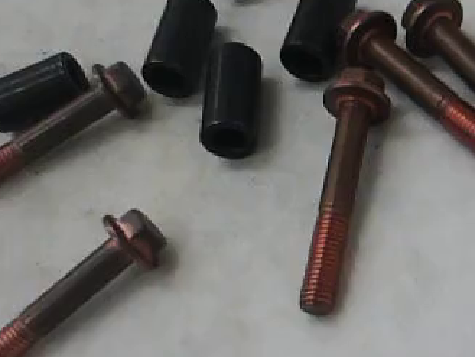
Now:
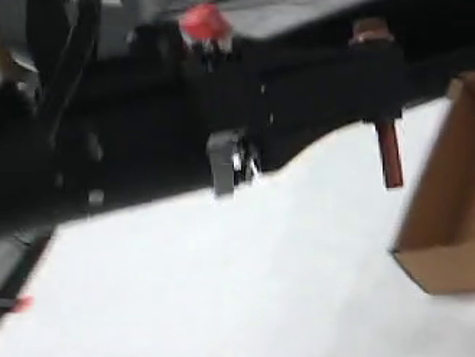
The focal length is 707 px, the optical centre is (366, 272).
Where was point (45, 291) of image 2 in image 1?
out of view
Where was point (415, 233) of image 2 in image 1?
out of view
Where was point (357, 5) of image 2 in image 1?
out of view
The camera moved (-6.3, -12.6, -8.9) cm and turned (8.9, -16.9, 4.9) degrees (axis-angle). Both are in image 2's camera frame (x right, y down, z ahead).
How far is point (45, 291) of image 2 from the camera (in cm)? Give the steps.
In image 1: out of view, so can't triangulate
Depth ≈ 70.5 cm
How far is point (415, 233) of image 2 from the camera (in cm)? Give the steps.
In image 1: out of view, so can't triangulate
Depth ≈ 44.3 cm
